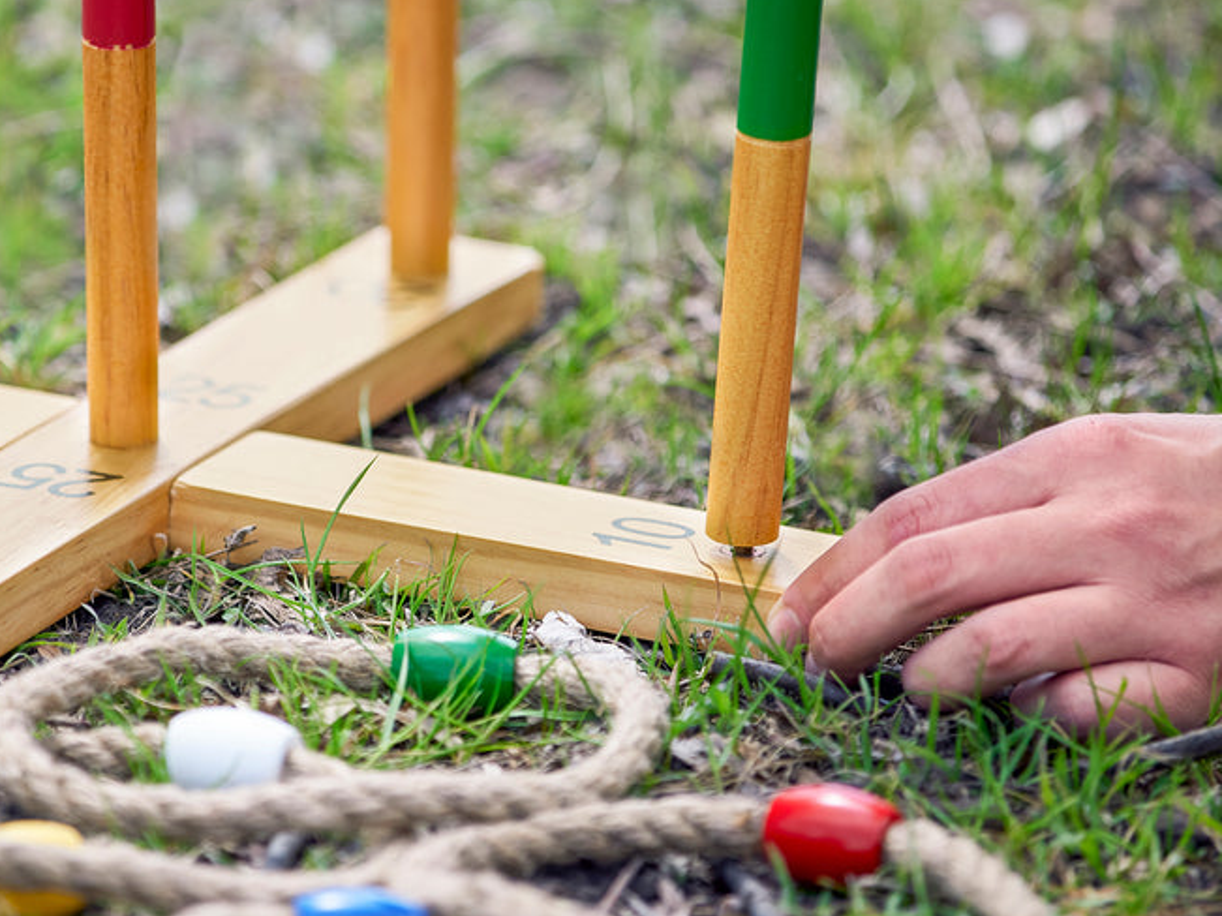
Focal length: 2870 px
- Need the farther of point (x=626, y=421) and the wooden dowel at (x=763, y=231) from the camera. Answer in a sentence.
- Point (x=626, y=421) is deeper.
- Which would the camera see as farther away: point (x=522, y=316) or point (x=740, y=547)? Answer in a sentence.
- Point (x=522, y=316) is more distant.
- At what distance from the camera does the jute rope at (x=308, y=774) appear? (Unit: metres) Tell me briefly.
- Close to 0.591 metres.
